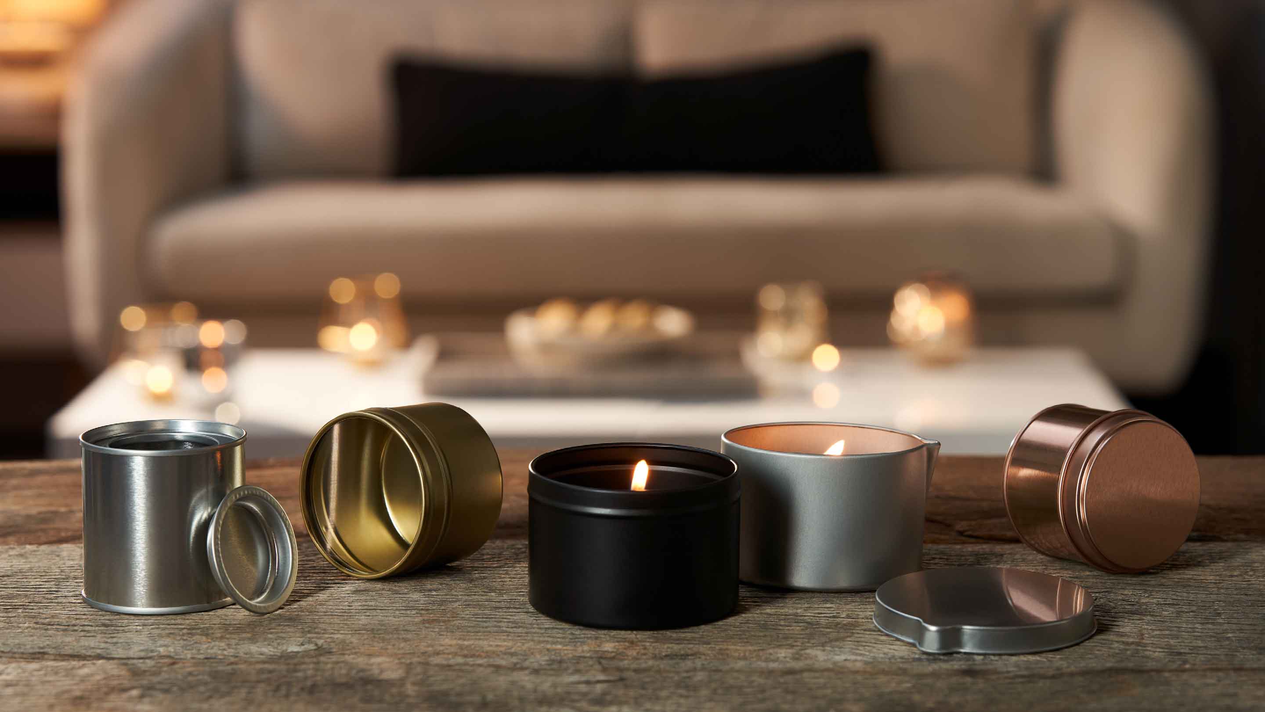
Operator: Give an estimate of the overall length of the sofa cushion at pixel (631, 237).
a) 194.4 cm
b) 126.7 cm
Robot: b) 126.7 cm
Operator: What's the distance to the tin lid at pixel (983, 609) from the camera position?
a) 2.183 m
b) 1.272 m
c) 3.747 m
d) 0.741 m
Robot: d) 0.741 m
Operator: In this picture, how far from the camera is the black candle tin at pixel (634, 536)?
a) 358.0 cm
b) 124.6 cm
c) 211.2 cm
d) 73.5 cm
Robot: d) 73.5 cm
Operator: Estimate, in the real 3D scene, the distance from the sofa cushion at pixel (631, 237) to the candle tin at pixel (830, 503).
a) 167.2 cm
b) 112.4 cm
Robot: a) 167.2 cm
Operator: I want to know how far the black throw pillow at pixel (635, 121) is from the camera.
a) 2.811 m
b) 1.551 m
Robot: a) 2.811 m
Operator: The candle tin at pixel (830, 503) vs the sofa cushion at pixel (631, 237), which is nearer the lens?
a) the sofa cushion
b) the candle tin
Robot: b) the candle tin
